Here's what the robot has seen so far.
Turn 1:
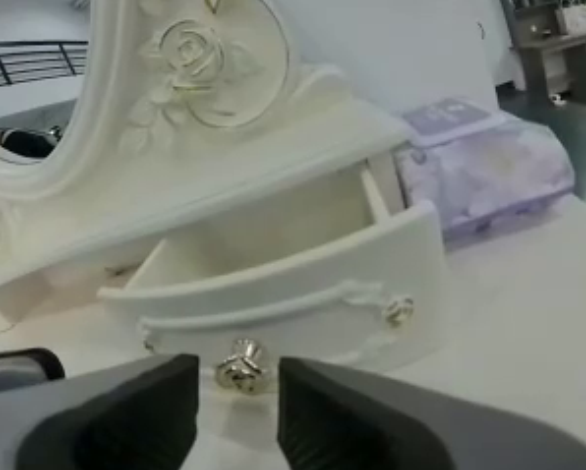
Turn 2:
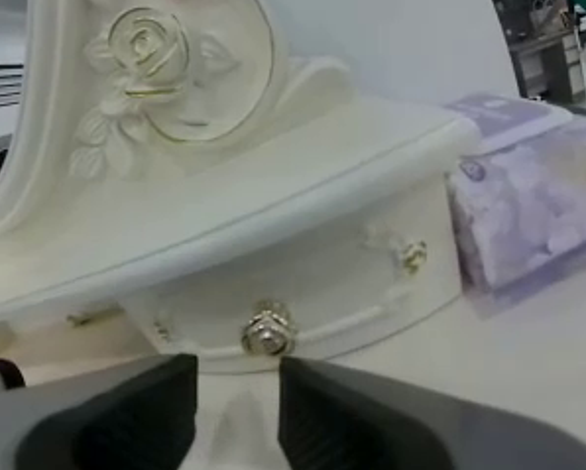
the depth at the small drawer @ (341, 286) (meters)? 0.128
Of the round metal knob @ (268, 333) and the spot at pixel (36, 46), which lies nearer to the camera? round metal knob @ (268, 333)
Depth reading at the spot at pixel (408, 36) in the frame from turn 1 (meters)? 0.252
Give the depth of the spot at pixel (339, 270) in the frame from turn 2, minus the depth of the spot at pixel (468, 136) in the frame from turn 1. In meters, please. -0.054
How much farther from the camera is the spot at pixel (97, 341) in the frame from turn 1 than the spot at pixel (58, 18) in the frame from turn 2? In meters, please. 0.106
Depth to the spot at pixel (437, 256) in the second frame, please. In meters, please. 0.129
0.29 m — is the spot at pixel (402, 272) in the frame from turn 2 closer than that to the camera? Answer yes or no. yes
